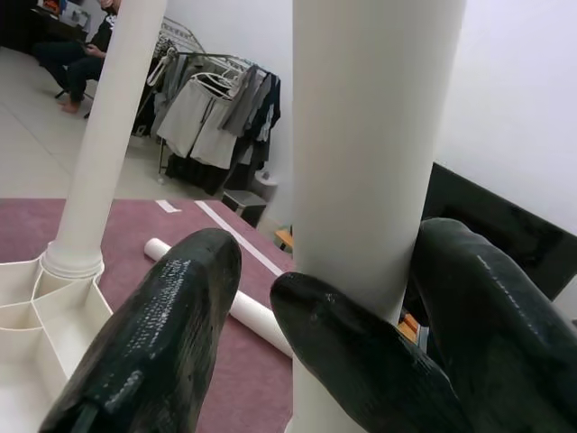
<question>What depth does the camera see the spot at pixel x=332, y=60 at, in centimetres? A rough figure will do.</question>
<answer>~7 cm</answer>
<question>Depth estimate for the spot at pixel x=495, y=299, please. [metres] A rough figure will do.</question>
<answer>~0.06 m</answer>
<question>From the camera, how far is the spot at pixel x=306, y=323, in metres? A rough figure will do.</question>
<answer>~0.08 m</answer>
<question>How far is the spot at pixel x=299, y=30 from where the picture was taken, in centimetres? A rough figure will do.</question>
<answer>~7 cm</answer>
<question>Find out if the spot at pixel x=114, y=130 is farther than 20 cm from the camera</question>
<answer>yes</answer>
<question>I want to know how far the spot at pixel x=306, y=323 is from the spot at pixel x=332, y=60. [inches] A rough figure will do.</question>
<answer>~2 in</answer>
